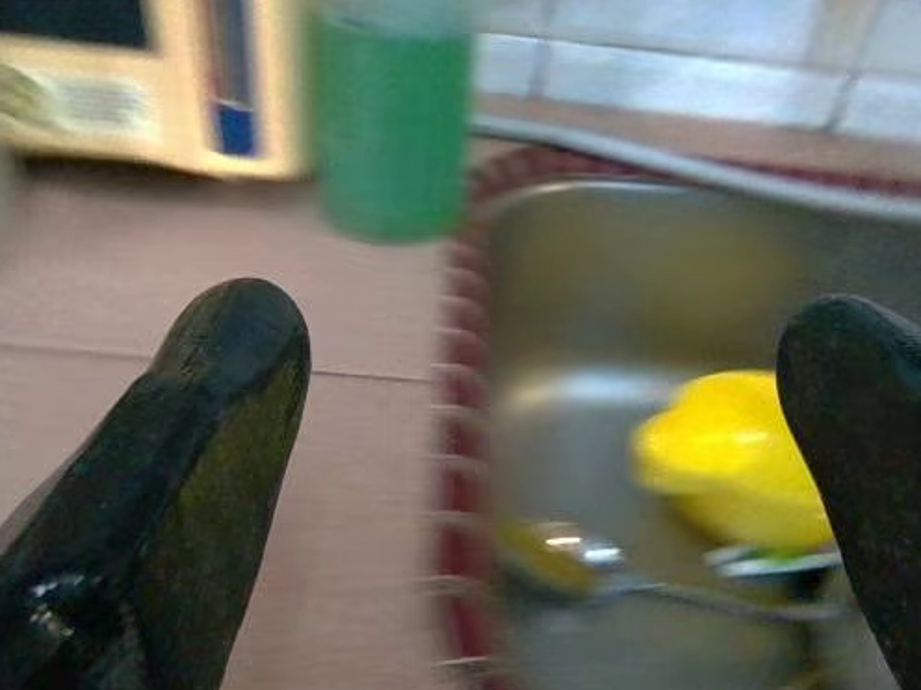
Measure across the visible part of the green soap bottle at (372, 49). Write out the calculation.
Actual size ~ 5.5 cm
Edge pixels: (316, 49), (474, 49)
Apparent size = 474 - 316 = 158 px
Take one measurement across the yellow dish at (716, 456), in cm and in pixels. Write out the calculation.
Actual size ~ 9.3 cm
Edge pixels: (689, 383), (751, 548)
Apparent size = sqrt((751 - 689)**2 + (548 - 383)**2) = 176 px
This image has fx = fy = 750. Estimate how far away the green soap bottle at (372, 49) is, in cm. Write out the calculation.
Distance from the camera = focal length * actual size / apparent size = 750 * 5.5 / 158 = 26.1 cm
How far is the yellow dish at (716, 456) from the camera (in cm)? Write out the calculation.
Distance from the camera = focal length * actual size / apparent size = 750 * 9.3 / 176 = 39.6 cm
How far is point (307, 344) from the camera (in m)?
0.097
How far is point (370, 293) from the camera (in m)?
0.270
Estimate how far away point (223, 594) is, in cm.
7.3
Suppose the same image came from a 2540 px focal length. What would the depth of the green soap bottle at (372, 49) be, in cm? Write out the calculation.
Distance from the camera = focal length * actual size / apparent size = 2540 * 5.5 / 158 = 88.4 cm
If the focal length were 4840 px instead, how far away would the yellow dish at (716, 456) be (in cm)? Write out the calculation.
Distance from the camera = focal length * actual size / apparent size = 4840 * 9.3 / 176 = 255.8 cm
